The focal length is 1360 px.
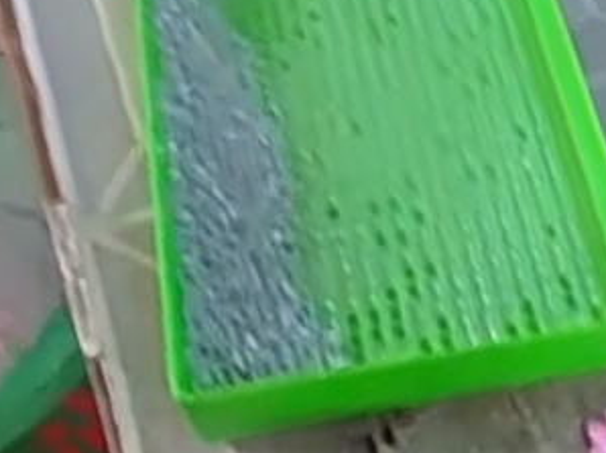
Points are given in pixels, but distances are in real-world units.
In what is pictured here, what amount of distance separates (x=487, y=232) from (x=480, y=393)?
2.22 inches

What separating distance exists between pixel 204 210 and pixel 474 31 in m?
0.126

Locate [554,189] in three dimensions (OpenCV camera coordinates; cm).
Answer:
(8.6, -1.2, 46.5)

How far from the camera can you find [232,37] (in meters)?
0.512

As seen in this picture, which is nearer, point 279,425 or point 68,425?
point 279,425

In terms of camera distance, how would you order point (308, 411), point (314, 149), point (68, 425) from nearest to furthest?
point (308, 411)
point (314, 149)
point (68, 425)

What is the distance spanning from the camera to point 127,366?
45.1cm

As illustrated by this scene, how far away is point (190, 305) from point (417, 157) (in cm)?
9.6

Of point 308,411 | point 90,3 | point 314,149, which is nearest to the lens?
point 308,411

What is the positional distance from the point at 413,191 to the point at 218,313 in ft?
0.267

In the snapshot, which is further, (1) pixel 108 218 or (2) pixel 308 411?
(1) pixel 108 218

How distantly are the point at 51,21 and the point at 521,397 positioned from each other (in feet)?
0.818

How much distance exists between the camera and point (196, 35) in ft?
1.687

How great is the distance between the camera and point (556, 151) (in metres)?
0.475

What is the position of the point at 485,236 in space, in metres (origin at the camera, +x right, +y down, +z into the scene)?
(0.061, 0.004, 0.454)

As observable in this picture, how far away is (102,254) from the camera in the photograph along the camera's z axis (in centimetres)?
47.8

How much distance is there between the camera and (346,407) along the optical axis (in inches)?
16.44

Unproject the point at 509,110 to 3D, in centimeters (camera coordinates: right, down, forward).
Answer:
(7.4, -4.1, 48.3)

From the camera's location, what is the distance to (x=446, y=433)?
1.400 ft

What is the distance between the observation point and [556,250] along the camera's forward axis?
1.469ft

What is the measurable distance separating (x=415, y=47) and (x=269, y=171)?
0.076 m

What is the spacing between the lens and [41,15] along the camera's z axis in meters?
0.557

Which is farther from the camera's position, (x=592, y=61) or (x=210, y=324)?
(x=592, y=61)
